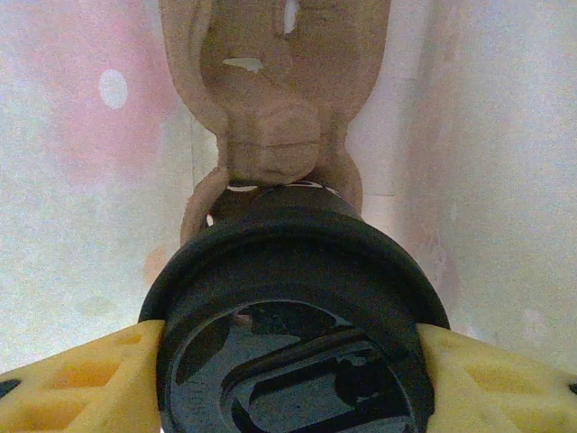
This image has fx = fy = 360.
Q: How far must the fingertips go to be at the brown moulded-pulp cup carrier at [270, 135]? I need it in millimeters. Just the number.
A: 74
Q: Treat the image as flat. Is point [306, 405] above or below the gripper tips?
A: below
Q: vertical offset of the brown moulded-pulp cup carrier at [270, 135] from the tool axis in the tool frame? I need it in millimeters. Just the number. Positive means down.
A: -40
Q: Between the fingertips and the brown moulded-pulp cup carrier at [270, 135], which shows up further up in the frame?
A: the brown moulded-pulp cup carrier at [270, 135]
